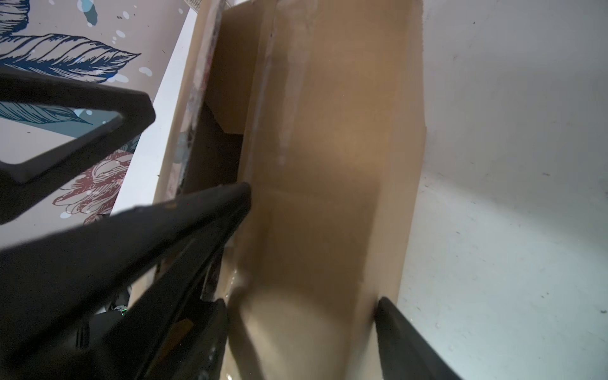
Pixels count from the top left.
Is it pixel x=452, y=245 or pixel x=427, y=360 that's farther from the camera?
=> pixel x=452, y=245
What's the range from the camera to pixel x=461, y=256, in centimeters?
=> 18.2 cm
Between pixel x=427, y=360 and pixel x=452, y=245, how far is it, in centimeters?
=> 15.7 cm
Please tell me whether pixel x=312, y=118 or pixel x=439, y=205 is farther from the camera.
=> pixel x=439, y=205
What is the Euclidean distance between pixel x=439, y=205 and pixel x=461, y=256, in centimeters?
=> 4.2 cm
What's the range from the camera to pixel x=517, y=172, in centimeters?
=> 17.2 cm
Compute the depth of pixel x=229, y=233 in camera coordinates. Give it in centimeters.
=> 7.9 cm
